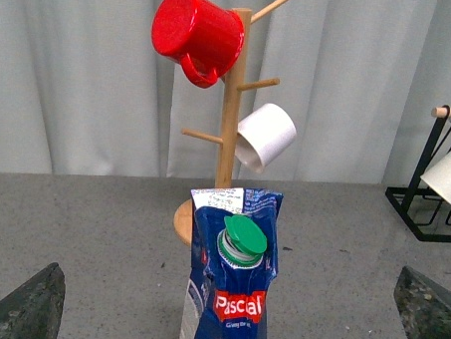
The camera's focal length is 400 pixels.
Towing the milk and the red mug away from the lens together, is the milk the trailing one?
yes

If a radar at the camera scanned the scene, which of the red mug or the milk would give the longer echo delay?
the red mug

Which of the milk or the red mug would a wiper moving downward from the image's top border reach sooner?
the red mug

Suppose the image is mirrored top-to-bottom; is the milk then positioned higher in it than the red mug?
yes

